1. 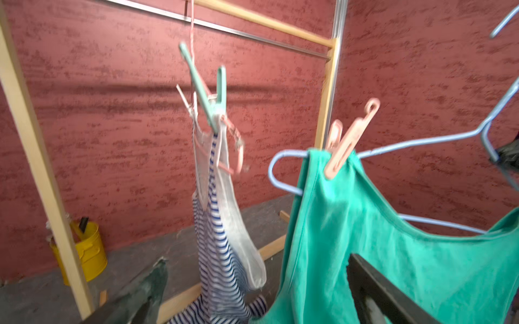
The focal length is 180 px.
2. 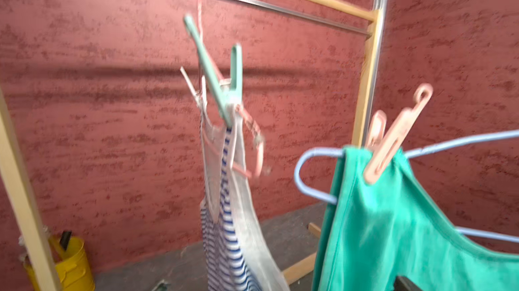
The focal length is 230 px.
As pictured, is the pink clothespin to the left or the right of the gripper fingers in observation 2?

Right

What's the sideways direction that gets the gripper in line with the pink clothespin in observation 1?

Right

